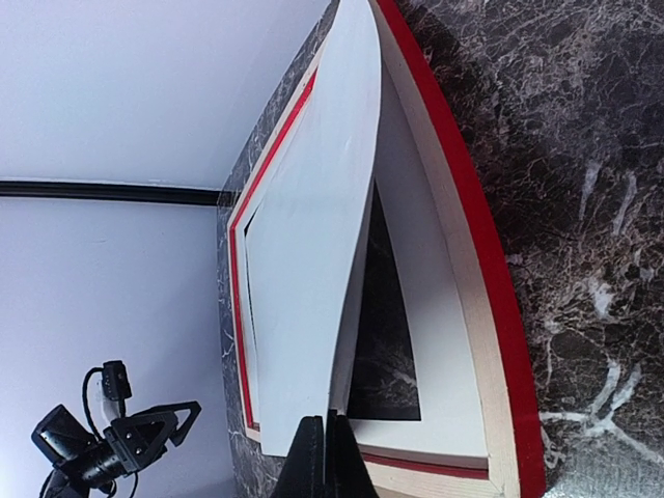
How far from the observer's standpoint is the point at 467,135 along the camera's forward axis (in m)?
0.16

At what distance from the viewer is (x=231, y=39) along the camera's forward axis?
1.264 ft

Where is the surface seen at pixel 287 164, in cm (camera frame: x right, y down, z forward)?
(-3.5, -8.7, 35.6)

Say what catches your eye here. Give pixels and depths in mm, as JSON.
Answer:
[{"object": "red rail", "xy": [480, 209], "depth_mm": 149}]

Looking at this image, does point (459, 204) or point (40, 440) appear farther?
point (40, 440)

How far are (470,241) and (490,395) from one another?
2.55 inches

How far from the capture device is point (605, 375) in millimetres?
96

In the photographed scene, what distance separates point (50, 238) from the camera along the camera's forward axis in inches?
25.37

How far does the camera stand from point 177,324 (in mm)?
727

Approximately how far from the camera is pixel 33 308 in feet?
1.93

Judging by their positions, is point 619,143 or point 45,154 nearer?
point 619,143

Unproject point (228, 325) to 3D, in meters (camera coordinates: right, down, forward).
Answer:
(-0.177, 0.142, 0.647)

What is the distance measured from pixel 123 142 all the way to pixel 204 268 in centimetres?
34.0

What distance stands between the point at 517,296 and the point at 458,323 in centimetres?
3.6

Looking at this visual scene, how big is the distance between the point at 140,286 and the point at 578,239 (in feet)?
2.59

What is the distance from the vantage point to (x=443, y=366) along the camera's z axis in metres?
0.17

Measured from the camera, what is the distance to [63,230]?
0.66 m

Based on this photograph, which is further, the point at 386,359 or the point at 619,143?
the point at 386,359
